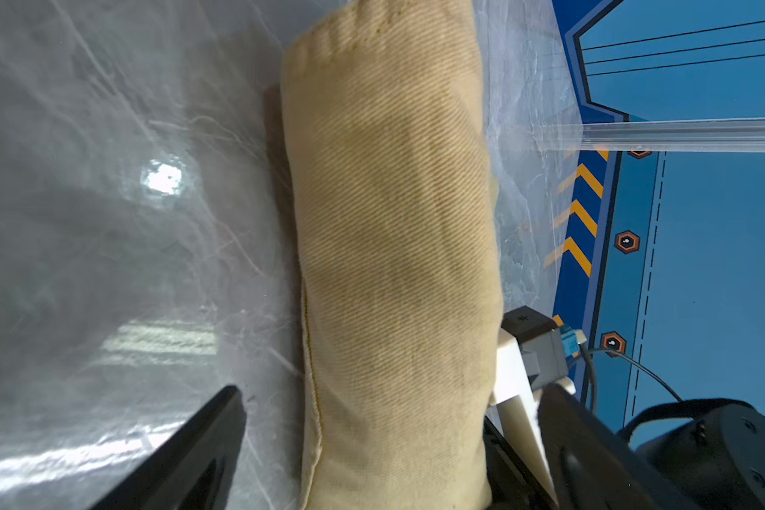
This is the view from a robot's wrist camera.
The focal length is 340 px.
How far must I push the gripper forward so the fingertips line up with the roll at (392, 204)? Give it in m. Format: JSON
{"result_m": 0.040}
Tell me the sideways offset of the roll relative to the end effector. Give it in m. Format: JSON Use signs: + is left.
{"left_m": 0.001}
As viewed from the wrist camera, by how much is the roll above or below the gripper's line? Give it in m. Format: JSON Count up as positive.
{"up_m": 0.040}
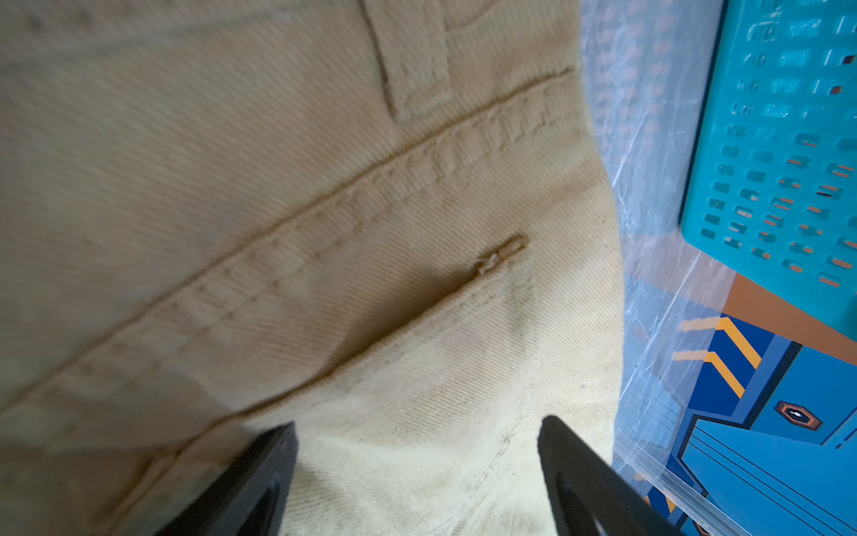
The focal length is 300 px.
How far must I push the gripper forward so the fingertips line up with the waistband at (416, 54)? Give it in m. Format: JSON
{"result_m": 0.023}
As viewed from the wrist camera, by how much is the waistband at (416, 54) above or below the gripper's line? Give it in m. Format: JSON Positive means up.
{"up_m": 0.097}
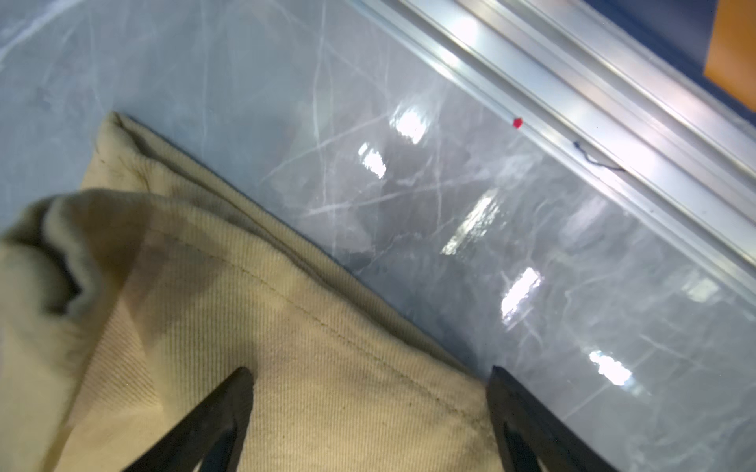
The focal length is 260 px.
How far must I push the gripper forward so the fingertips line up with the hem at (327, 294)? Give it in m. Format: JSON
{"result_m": 0.015}
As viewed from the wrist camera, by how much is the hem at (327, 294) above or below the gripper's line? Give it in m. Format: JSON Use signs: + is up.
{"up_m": 0.025}
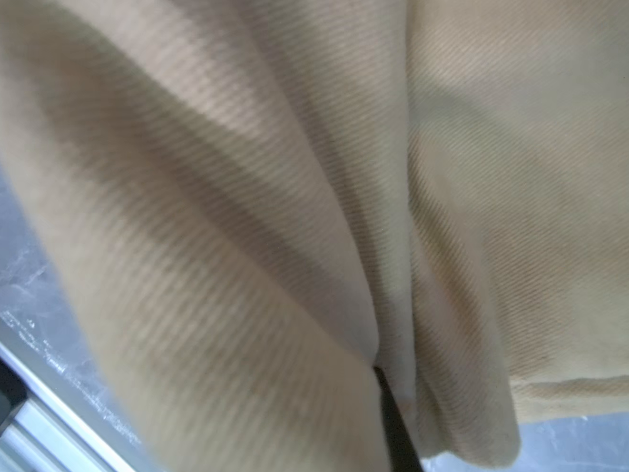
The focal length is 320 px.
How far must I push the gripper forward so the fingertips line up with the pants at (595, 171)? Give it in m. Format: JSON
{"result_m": 0.033}
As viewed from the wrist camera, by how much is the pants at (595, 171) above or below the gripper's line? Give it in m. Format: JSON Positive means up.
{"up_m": 0.051}
